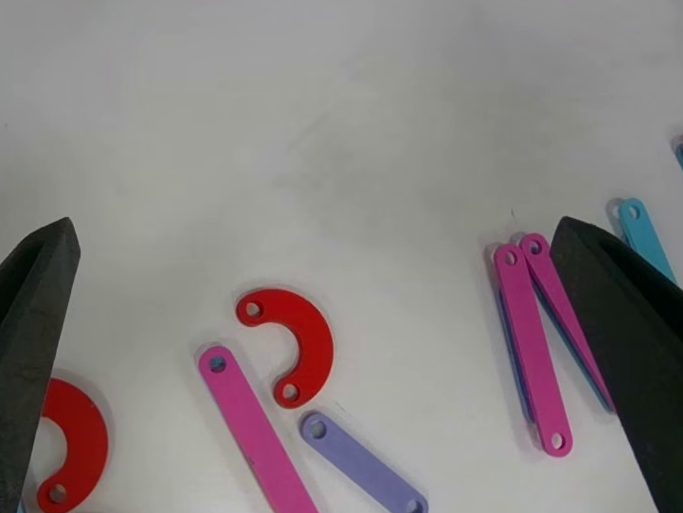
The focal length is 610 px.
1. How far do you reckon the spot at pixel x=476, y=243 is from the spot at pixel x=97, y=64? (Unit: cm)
About 25.9 centimeters
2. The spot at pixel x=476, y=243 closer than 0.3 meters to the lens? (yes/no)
No
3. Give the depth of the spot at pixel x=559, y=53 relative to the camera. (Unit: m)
About 0.460 meters
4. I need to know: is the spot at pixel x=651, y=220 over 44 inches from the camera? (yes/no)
No
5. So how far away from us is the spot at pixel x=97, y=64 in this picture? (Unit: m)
About 0.354 meters
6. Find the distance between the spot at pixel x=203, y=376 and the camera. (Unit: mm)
About 321 millimeters
